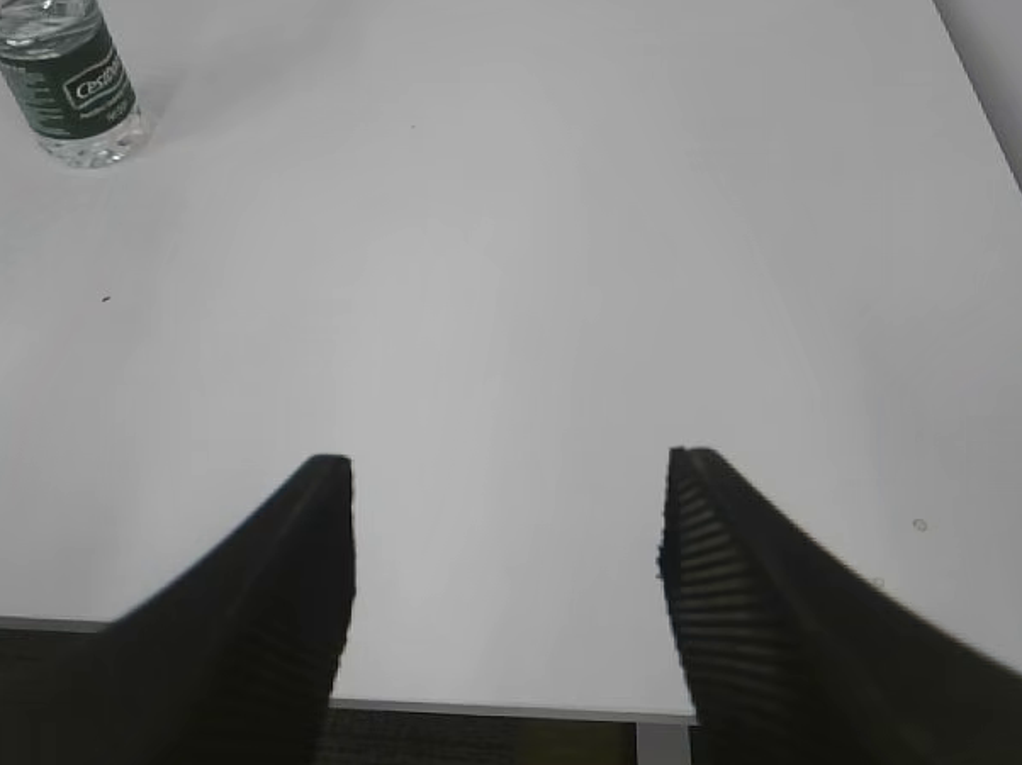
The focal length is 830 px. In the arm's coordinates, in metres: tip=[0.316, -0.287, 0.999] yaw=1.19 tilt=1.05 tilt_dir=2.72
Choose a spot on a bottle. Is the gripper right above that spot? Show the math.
Bottle: pixel (68, 67)
Spot straight below the gripper: below the image
Error right in the image ~ -0.214 m
Error up in the image ~ 0.331 m
Image right, in the arm's axes = (cos(yaw), sin(yaw)) = (cos(1.19), sin(1.19)) = (0.372, 0.928)
Image up, in the arm's axes = (-sin(yaw), cos(yaw)) = (-0.928, 0.372)
Move = error right * image right + error up * image up = -0.214 * (0.372, 0.928) + 0.331 * (-0.928, 0.372) = (-0.387, -0.075) m
New position = tip + move = (0.316, -0.287) + (-0.387, -0.075) = (-0.071, -0.362) m
Distance to move = sqrt((-0.387)**2 + (-0.075)**2) = 0.394 m
Lined up (within 0.02 m)? 0.394 >= 0.02, so no
